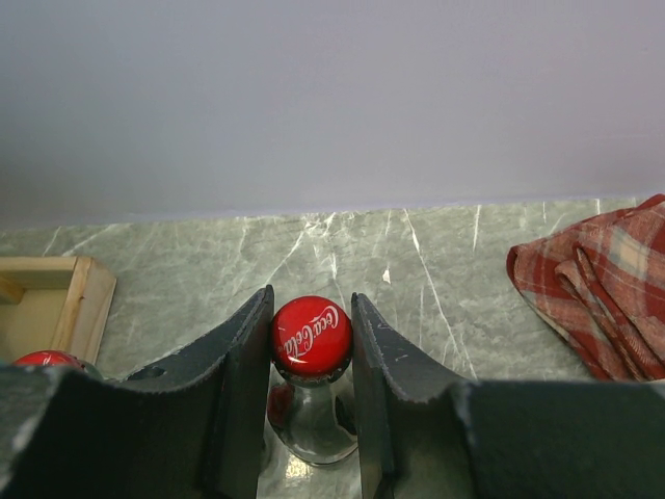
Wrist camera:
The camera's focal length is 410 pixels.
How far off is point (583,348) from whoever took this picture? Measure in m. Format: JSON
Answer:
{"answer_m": 0.386}
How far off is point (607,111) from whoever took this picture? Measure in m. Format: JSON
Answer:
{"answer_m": 0.384}
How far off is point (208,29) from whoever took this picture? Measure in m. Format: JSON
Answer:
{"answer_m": 0.300}
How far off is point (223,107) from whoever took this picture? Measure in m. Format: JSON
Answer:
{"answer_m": 0.362}
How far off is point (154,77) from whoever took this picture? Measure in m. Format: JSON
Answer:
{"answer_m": 0.333}
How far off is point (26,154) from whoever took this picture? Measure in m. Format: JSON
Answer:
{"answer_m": 0.400}
